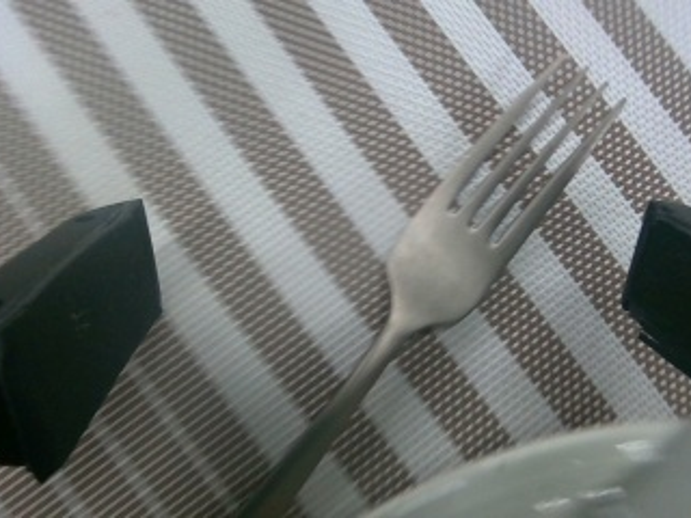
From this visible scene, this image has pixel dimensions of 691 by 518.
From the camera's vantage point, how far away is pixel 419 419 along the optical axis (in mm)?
103

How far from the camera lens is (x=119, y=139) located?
0.108m

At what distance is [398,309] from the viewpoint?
0.104 meters

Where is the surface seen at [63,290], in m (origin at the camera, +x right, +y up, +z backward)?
(-0.037, -0.004, -0.063)

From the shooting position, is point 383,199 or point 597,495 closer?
point 597,495

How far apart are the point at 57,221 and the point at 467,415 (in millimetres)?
101

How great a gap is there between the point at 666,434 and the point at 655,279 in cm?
3.1

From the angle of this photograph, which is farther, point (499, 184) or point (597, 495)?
point (499, 184)

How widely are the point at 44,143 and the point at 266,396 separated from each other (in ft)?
0.248

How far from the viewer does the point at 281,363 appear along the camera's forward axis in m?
0.103

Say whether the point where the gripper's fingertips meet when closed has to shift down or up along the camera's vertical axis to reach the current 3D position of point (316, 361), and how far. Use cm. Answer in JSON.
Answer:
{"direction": "down", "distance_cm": 2.7}

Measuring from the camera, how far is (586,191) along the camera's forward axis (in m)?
0.109

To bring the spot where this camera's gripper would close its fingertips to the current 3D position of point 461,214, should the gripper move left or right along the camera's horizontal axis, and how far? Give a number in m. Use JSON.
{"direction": "right", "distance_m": 0.018}

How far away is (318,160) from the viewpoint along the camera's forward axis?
0.356 feet

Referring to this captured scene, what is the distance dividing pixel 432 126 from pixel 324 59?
0.030m

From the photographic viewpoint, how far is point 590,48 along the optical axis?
11.3 centimetres

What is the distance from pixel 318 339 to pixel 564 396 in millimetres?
57

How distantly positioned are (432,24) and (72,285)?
0.097m

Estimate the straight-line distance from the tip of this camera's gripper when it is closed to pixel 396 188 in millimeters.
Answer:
12

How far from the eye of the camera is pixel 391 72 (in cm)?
11.1

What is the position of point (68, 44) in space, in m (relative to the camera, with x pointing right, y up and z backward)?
(-0.064, 0.050, -0.110)

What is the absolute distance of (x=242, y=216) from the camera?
10.7cm

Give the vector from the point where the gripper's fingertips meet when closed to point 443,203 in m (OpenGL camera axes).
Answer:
(0.014, 0.008, 0.000)

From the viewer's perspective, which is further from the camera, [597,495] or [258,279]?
[258,279]

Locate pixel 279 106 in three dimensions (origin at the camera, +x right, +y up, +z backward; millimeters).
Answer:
(-15, 35, -110)
